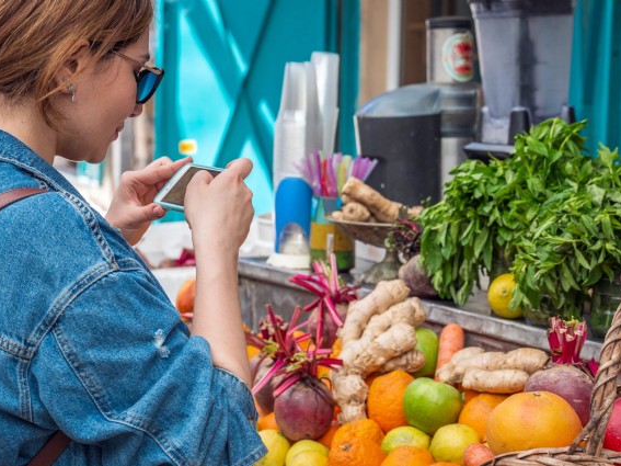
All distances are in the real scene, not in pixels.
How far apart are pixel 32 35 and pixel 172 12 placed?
599cm

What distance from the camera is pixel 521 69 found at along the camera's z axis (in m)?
3.73

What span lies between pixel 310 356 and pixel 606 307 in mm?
782

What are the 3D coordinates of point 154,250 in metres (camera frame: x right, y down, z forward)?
(-0.75, 0.08, 4.55)

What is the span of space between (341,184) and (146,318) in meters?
2.08

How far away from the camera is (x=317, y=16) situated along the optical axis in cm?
628

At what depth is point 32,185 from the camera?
1.41 meters

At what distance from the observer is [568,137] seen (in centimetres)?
274

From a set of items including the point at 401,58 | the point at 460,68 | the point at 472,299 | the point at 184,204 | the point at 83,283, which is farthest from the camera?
the point at 401,58

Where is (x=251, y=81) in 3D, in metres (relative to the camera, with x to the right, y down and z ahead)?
(-0.43, -1.10, 6.87)

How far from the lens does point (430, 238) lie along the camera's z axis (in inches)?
113

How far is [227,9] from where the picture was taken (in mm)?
6931

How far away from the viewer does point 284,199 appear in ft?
11.5

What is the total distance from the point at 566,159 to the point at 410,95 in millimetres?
1286

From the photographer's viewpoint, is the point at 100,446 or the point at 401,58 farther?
the point at 401,58

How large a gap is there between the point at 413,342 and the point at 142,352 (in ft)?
4.45

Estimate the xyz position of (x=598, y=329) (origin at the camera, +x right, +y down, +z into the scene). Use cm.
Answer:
(75, 25, 246)

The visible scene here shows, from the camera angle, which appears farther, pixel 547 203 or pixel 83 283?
pixel 547 203

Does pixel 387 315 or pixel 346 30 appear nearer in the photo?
pixel 387 315

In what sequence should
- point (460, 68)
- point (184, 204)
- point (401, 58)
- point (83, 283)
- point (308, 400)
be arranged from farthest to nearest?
point (401, 58), point (460, 68), point (308, 400), point (184, 204), point (83, 283)

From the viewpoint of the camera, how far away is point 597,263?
238 cm

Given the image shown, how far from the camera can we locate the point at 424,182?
3860 millimetres

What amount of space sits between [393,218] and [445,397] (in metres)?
0.94
